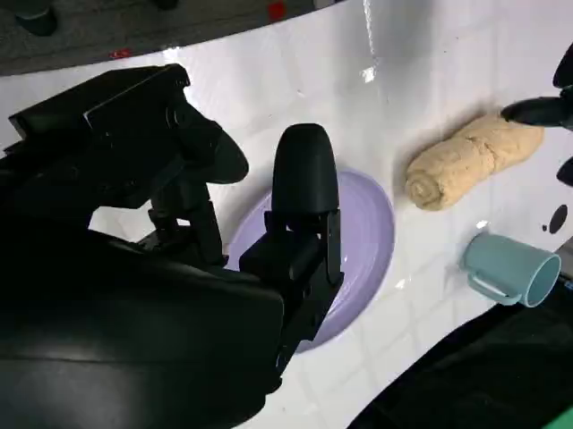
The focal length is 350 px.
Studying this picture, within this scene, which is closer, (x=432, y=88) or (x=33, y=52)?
(x=432, y=88)

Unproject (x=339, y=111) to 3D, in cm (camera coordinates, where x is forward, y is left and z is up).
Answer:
(32.5, -4.9, 9.9)

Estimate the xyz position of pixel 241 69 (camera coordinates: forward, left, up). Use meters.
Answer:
(0.269, 0.035, 0.115)

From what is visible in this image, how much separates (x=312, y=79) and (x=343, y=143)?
0.225 feet

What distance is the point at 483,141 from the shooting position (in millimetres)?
370

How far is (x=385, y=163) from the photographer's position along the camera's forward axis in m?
0.374

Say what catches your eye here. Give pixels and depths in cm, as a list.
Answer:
- towel (466, 158): 35.7 cm

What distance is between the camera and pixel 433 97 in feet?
1.233

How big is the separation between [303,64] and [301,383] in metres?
0.359

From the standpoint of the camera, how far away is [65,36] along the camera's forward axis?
2.556 feet

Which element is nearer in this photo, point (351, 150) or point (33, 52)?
point (351, 150)

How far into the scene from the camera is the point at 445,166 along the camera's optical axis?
35.1 centimetres

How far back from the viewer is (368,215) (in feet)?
1.235

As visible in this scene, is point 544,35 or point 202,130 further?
point 544,35

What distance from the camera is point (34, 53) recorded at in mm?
768

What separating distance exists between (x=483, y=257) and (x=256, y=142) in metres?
0.384

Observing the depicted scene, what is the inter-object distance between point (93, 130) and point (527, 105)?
290mm

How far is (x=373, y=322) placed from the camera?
18.10 inches
